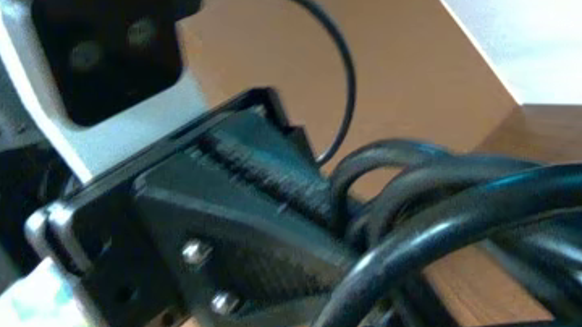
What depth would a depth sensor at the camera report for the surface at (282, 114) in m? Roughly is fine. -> 0.21 metres
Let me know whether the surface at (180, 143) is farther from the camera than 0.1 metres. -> yes
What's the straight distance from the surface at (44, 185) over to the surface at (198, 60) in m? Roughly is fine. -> 0.70 metres
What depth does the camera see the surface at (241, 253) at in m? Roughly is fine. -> 0.16 metres
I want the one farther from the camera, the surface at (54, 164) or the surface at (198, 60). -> the surface at (198, 60)
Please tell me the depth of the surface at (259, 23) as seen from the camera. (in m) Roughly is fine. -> 0.95 metres
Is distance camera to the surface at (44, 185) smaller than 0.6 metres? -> yes
